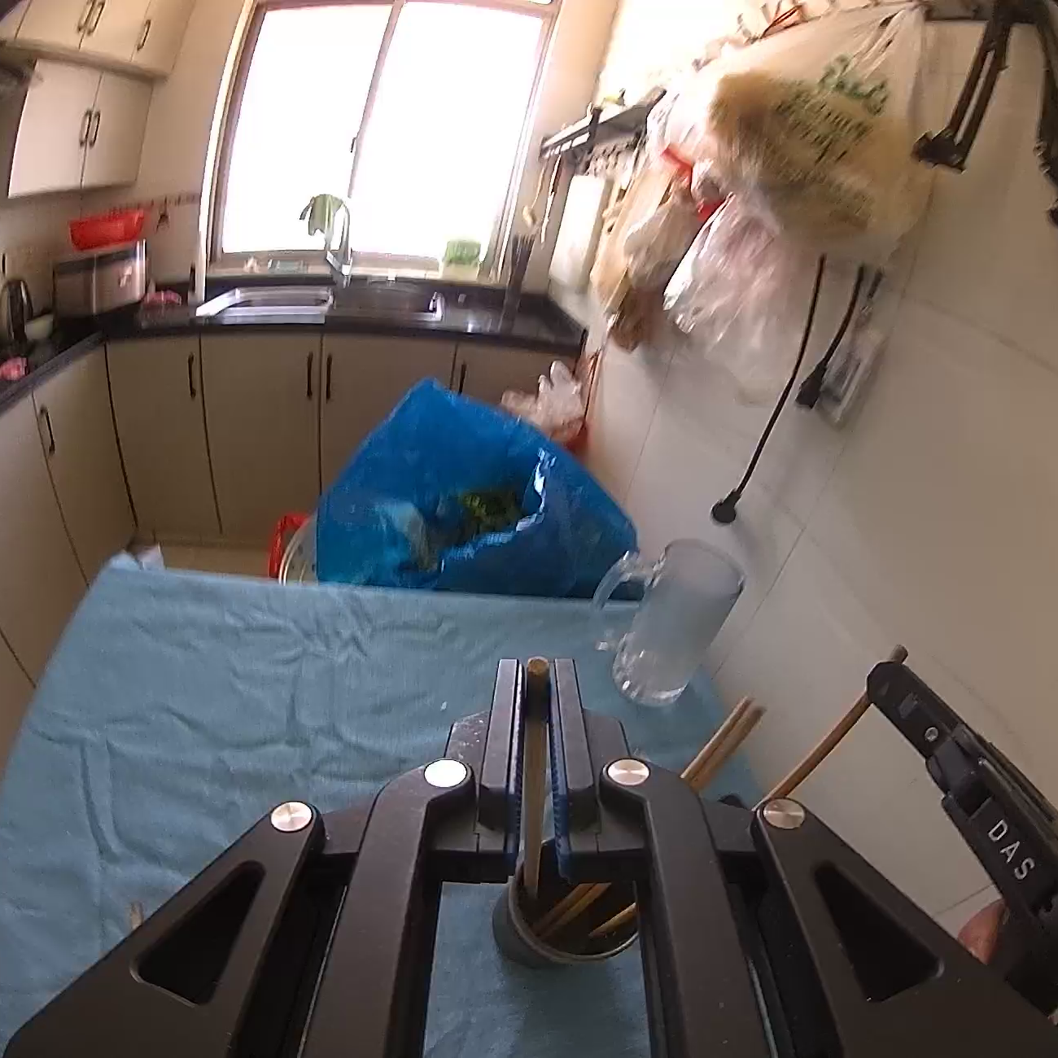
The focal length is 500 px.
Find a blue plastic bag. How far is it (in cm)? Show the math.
Pixel: (459, 487)
Edges: (333, 479), (611, 497)
Apparent span = sqrt((611 - 333)**2 + (497 - 479)**2) = 279 px
True span ~ 41.3 cm
Distance from the camera = focal length * true span / apparent span = 500 * 41.3 / 279 = 74.0 cm
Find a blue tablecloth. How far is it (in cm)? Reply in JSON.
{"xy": [215, 692], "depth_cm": 36.5}
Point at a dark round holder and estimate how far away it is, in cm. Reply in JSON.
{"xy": [541, 944], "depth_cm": 20.1}
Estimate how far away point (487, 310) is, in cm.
149.5
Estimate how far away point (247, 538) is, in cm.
147.4
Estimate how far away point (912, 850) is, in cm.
30.5
